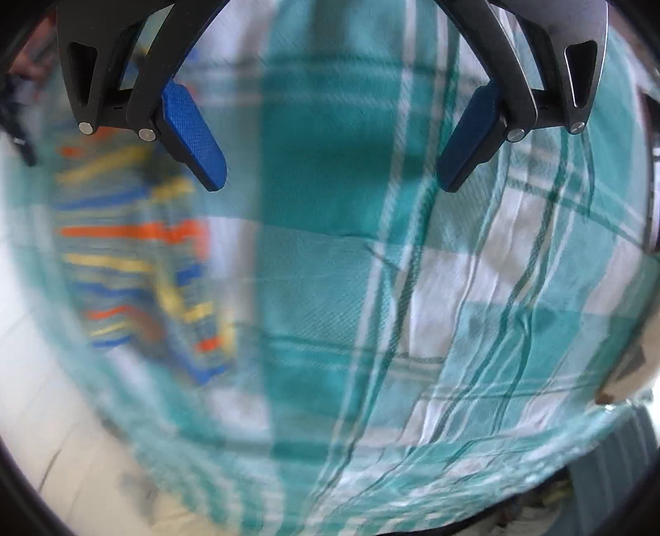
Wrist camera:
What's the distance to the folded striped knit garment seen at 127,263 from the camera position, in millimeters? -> 137mm
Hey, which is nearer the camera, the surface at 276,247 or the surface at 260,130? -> The surface at 260,130
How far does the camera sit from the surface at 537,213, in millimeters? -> 107mm
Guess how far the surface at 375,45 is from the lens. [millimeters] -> 86mm
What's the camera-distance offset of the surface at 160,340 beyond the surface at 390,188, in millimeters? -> 51mm
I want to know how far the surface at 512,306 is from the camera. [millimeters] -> 134mm
